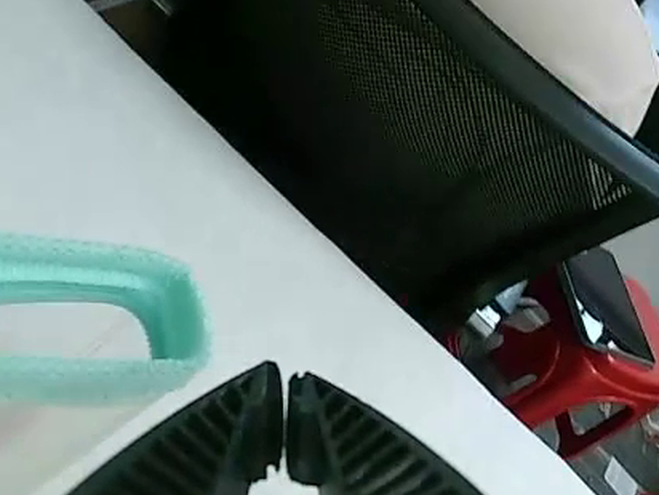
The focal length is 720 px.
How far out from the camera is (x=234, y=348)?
1.335 ft

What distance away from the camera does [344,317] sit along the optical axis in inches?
18.54

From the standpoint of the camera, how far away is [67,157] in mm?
418

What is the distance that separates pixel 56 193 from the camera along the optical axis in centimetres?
40.0

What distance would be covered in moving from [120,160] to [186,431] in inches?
13.95

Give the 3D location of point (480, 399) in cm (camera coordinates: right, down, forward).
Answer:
(10.4, 10.5, 50.0)

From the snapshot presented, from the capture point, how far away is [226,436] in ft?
0.36

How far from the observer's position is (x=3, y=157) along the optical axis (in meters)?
0.39

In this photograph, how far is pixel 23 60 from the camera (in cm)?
44.1

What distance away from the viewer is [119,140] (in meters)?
0.45

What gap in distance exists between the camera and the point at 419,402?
465 mm

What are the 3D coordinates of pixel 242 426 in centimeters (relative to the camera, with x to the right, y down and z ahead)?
(-1.4, 2.8, 11.2)

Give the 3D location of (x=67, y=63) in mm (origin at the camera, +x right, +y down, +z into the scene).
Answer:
(-166, -117, 462)
